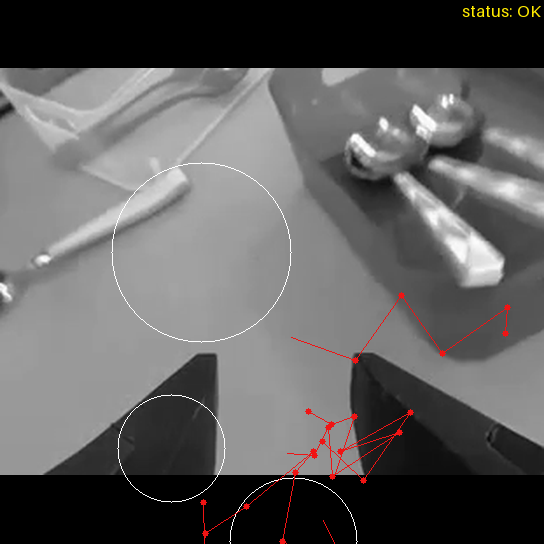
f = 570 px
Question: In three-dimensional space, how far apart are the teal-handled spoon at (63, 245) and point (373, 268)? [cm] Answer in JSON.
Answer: {"answer_cm": 21.2}

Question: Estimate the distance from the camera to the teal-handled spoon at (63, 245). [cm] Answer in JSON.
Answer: {"answer_cm": 38.8}

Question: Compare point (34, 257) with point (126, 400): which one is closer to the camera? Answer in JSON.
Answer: {"answer": "point (126, 400)"}

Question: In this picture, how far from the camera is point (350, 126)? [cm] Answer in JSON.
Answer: {"answer_cm": 38.0}

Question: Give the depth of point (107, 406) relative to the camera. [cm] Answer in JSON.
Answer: {"answer_cm": 31.9}

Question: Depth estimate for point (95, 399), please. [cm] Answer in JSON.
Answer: {"answer_cm": 32.3}

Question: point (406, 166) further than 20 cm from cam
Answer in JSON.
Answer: {"answer": true}

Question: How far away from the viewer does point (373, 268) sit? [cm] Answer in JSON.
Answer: {"answer_cm": 32.3}

